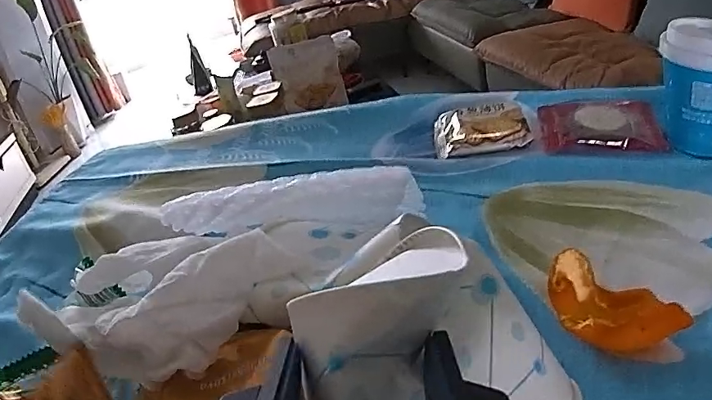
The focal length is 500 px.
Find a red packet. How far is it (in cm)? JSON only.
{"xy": [570, 125], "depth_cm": 30.4}
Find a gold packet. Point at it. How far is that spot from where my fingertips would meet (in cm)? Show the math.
Where the fingertips would meet: at (364, 367), depth ≈ 12.9 cm
Gold packet: at (479, 129), depth ≈ 31.6 cm
Ahead = object depth − fingertip depth = 31.6 − 12.9 = 18.7 cm
Right of the fingertips ≈ 7.6 cm
Down from the fingertips ≈ -10.1 cm
Total distance = √(ahead² + right² + down²) = √(18.7² + 7.6² + (-10.1)²) = 22.6 cm
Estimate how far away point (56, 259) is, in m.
0.327
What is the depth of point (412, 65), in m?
2.329
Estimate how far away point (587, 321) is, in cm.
17.3
